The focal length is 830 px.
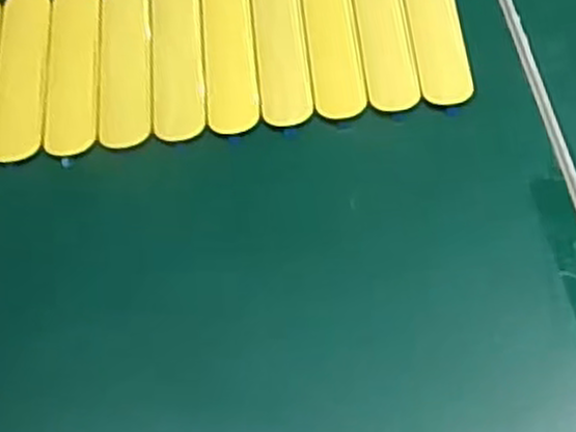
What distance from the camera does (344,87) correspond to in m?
0.239

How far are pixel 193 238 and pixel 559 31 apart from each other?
12.3cm

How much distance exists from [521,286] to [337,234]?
1.98 inches

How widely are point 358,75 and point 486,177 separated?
0.160 ft

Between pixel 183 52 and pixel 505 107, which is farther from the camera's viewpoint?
pixel 183 52

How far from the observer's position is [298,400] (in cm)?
20.3

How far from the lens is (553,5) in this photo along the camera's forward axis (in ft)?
0.800

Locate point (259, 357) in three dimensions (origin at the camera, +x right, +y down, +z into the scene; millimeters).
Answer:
(-7, 36, 209)

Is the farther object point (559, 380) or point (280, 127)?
point (280, 127)

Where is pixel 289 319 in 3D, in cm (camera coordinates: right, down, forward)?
(0.0, 2.6, 21.2)

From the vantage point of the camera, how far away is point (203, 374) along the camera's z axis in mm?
210

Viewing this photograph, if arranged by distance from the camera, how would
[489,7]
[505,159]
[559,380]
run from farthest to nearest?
[489,7], [505,159], [559,380]

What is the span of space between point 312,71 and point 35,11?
91 mm

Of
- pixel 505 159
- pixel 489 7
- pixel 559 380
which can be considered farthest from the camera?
pixel 489 7

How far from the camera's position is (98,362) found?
21.3 cm

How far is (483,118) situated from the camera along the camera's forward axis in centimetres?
22.9

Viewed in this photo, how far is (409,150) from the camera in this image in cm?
22.8

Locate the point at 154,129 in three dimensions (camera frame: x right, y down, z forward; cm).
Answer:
(-3.8, -2.5, 24.1)

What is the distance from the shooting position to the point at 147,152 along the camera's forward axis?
0.783 feet

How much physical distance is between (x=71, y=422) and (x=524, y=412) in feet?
0.363

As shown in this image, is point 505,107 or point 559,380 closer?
point 559,380

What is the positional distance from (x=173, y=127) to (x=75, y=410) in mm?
82

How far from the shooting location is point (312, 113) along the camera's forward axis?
0.236 m
